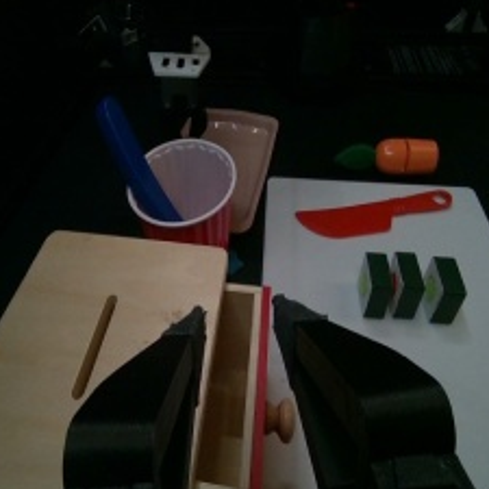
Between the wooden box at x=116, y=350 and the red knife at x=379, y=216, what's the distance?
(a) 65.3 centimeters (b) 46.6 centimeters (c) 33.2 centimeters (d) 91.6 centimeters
c

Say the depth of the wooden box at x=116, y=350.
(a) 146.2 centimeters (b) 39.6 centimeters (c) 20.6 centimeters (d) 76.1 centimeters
c

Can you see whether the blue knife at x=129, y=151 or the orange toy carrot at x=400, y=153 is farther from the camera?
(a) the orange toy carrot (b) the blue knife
a

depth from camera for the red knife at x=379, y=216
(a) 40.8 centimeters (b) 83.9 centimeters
a

